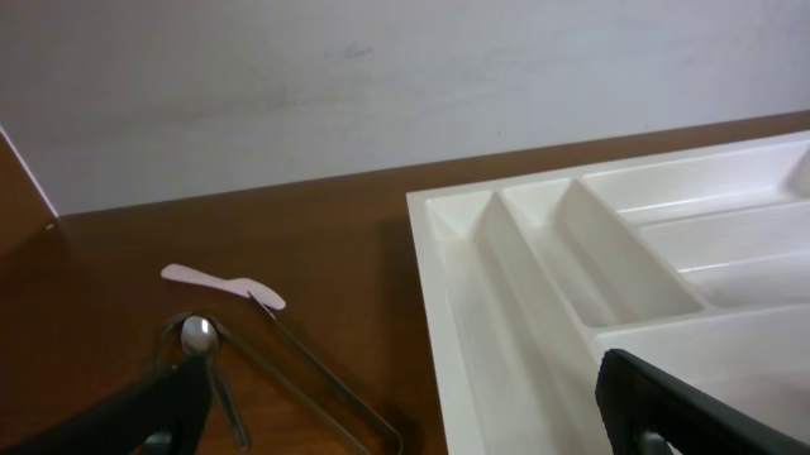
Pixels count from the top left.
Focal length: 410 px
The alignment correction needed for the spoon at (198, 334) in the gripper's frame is 6.9 inches left and 6.2 inches down.
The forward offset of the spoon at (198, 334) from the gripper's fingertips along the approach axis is 7.8 inches.
